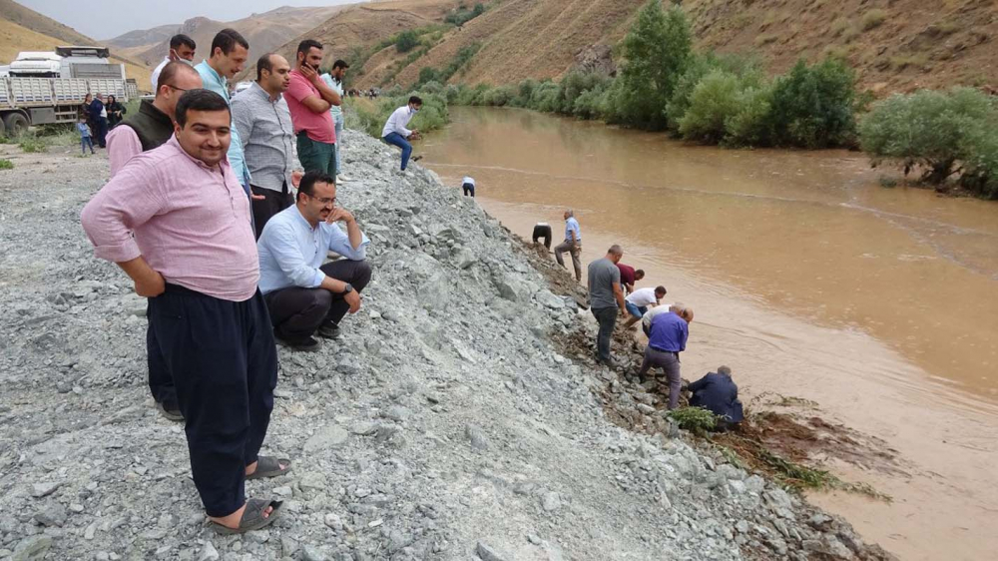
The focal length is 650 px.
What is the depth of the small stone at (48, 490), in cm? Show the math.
Edge pixels: (30, 489), (61, 486)
Actual span: about 13.2 cm
Span in pixels = sqrt((61 - 30)^2 + (489 - 486)^2) = 31 px
Depth = focal length * actual span / span in pixels = 650 * 13.2 / 31 = 276.8 cm
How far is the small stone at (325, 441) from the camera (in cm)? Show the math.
Edge pixels: (302, 448), (348, 431)
Actual span: about 25.4 cm
Span in pixels = sqrt((348 - 302)^2 + (448 - 431)^2) = 49 px
Depth = focal length * actual span / span in pixels = 650 * 25.4 / 49 = 336.9 cm
